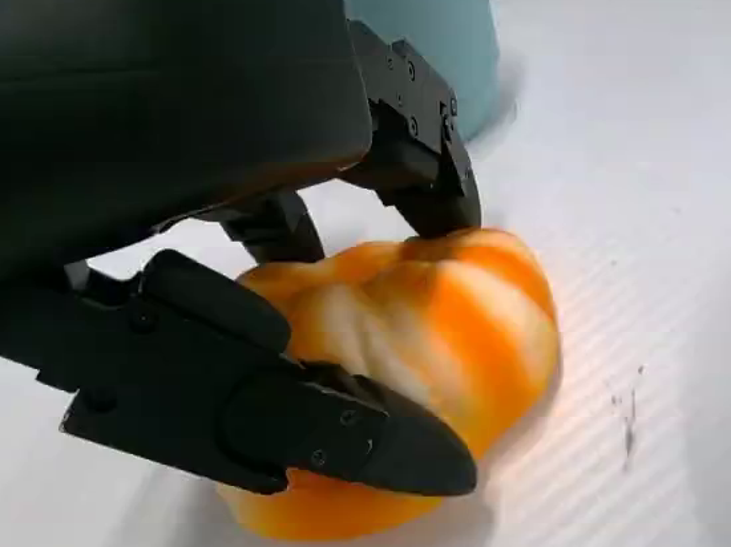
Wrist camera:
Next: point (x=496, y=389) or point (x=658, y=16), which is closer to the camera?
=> point (x=496, y=389)
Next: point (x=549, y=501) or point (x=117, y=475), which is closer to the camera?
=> point (x=549, y=501)
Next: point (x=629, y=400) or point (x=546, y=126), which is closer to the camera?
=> point (x=629, y=400)
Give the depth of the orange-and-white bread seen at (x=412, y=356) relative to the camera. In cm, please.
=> roughly 12.1 cm
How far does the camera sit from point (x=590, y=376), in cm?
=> roughly 13.8 cm
